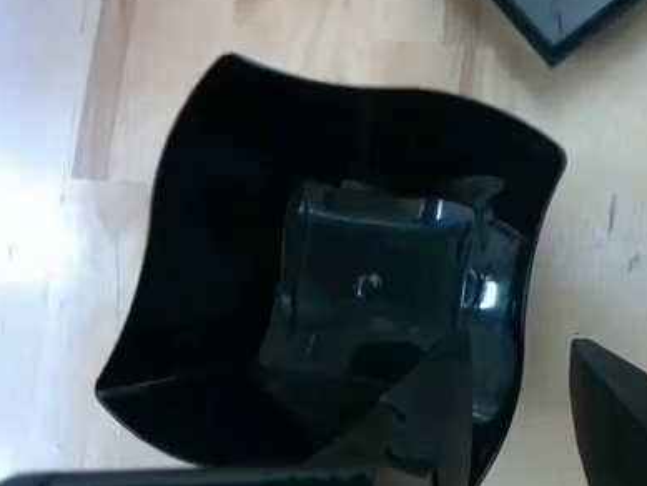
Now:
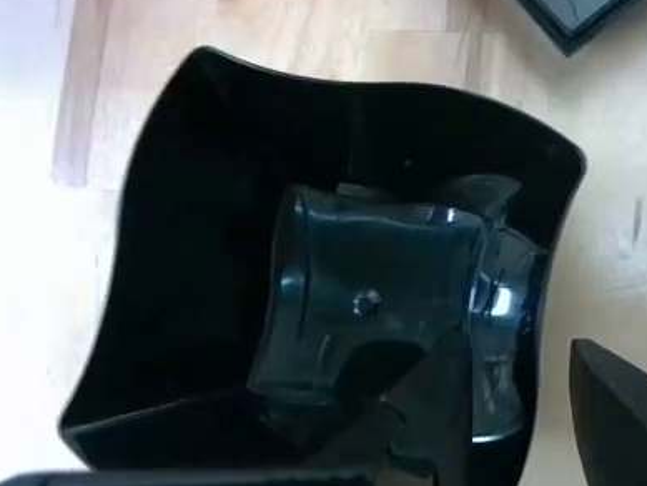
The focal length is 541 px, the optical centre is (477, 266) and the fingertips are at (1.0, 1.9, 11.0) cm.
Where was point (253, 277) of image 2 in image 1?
[265, 263]
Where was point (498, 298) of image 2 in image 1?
[485, 289]
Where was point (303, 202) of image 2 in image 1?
[307, 197]
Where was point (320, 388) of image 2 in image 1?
[323, 364]
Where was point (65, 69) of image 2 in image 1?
[90, 71]
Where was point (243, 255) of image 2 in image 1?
[260, 240]
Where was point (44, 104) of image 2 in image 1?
[68, 103]
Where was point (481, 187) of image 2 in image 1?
[470, 184]
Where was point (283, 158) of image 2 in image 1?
[295, 156]
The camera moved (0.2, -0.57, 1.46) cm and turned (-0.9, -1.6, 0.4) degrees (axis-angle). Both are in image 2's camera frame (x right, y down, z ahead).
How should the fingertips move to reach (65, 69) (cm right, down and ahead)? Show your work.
Match in image 1: (90, 71)
Lens distortion: small
Without the rotation = (90, 71) rotated by (0.9, 1.6, -0.4) degrees = (109, 68)
Disparity in x = 109 - 65 = 44 px
Pixels from centre = 109 - 477 = -368 px
Depth = (focal length * move right - pixels from centre * move ahead) / disparity = (541 * 0.2 - (-368) * 1.46) / 44 = (108.2 - (-537.28)) / 44 = 645.48 / 44 = 14.7 cm
Right of the camera ≈ -11.4 cm
Down from the camera ≈ -5.4 cm
Offset = (right, down, depth) - fingertips = (-11.4, -5.4, 14.7) - (1.0, 1.9, 11.0) = (-12.4, -7.3, 3.7) cm
Between the fingers? no
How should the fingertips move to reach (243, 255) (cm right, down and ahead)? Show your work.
Match in image 1: (260, 240)
Lens distortion: small
Without the rotation = (260, 240) rotated by (0.9, 1.6, -0.4) degrees = (277, 233)
Disparity in x = 277 - 243 = 34 px
Pixels from centre = 277 - 477 = -200 px
Depth = (focal length * move right - pixels from centre * move ahead) / disparity = (541 * 0.2 - (-200) * 1.46) / 34 = (108.2 - (-292)) / 34 = 400.2 / 34 = 11.8 cm
Right of the camera = (x - centre x) * depth / focal length = (243 - 477) * 11.8 / 541 = -5.1 cm
Down from the camera = (y - centre y) * depth / focal length = (255 - 266) * 11.8 / 541 = -0.2 cm
Offset = (right, down, depth) - fingertips = (-5.1, -0.2, 11.8) - (1.0, 1.9, 11.0) = (-6.1, -2.1, 0.8) cm
Between the fingers? no
